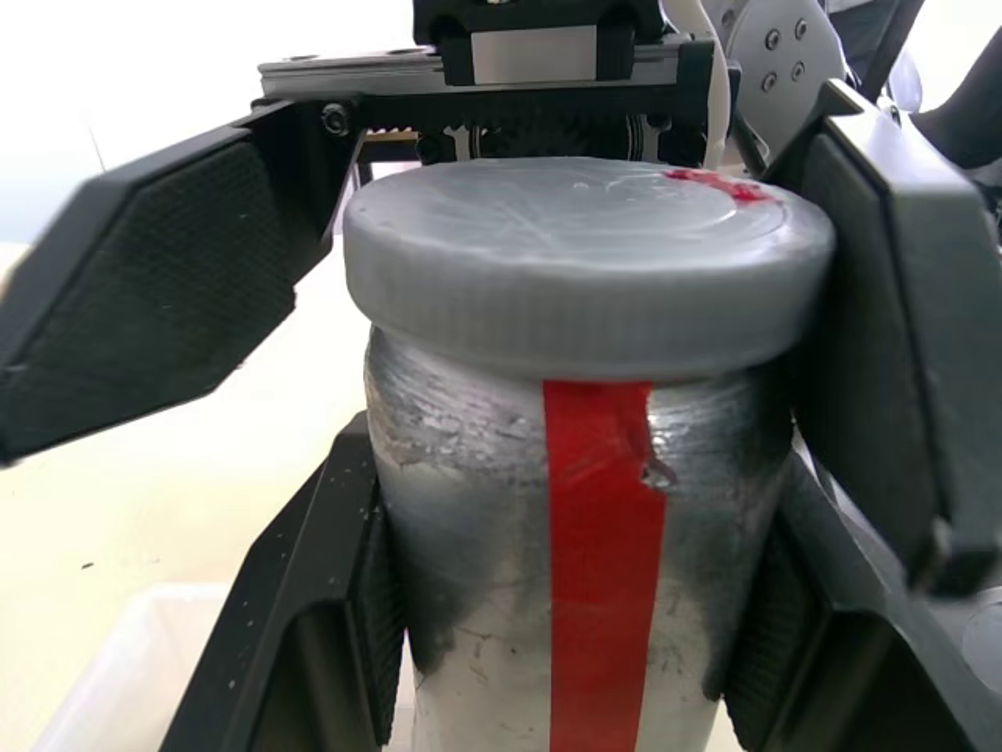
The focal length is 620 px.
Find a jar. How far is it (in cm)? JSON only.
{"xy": [580, 549], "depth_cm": 5.7}
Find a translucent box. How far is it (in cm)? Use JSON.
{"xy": [96, 688], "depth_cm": 19.6}
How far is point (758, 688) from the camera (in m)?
0.07
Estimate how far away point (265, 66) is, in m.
0.10
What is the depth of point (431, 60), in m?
0.10
